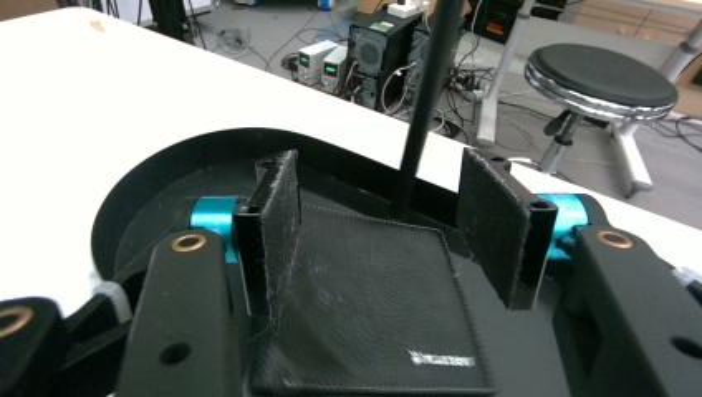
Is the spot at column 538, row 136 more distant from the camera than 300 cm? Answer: No
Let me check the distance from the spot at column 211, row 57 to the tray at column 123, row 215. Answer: 26.0 cm
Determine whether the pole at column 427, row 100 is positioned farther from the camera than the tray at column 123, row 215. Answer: No
